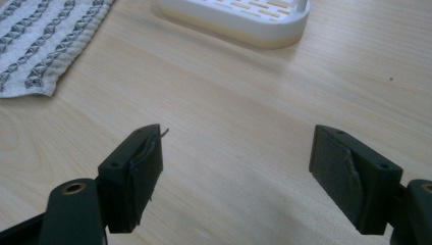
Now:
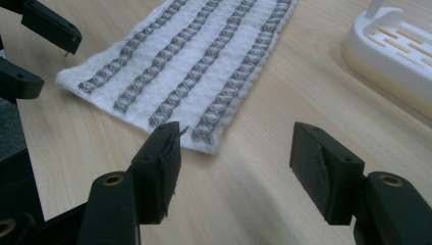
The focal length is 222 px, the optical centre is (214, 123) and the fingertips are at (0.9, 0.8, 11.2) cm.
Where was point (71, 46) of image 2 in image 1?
out of view
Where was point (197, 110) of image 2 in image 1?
[29, 67]
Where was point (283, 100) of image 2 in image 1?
[110, 48]
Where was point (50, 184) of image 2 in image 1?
out of view
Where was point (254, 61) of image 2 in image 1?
[82, 26]
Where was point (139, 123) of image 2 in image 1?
out of view
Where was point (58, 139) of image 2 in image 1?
out of view
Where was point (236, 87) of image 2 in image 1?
[66, 46]
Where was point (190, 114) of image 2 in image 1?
[23, 72]
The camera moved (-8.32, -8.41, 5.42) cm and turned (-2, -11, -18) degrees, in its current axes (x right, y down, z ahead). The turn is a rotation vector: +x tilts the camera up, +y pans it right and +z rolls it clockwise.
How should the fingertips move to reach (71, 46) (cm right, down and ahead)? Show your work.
In image 1: out of view, so can't triangulate
Depth ≈ 18.4 cm
Right of the camera = (x - centre x) · depth / focal length = (71 - 214) · 18.4 / 222 = -11.9 cm
Down from the camera = (y - centre y) · depth / focal length = (46 - 123) · 18.4 / 222 = -6.4 cm
From the fingertips = (right, down, depth) - fingertips = (-11.9, -6.4, 18.4) - (0.9, 0.8, 11.2) = (-12.8, -7.2, 7.2) cm
Would the fingertips close on that exact spot? no
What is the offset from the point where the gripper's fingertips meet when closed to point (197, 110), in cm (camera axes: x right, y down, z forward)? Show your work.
In image 1: (29, 67)
Lens distortion: small
Corrected for the turn = (29, 67) rotated by (2, 11, 18) degrees = (113, 23)
Disparity in y = 23 - 110 = -87 px
Pixels from centre = 23 - 123 = -100 px
Depth = (focal length · move down - pixels from centre · move ahead) / disparity = (222 · (-8.41) - (-100) · 5.42) / (-87) = (-1867.02 - (-542)) / (-87) = -1325.02 / (-87) = 15.2 cm
Right of the camera = (x - centre x) · depth / focal length = (197 - 214) · 15.2 / 222 = -1.2 cm
Down from the camera = (y - centre y) · depth / focal length = (110 - 123) · 15.2 / 222 = -0.9 cm
From the fingertips = (right, down, depth) - fingertips = (-1.2, -0.9, 15.2) - (0.9, 0.8, 11.2) = (-2.1, -1.7, 4.0) cm
Would the fingertips close on that exact spot? no
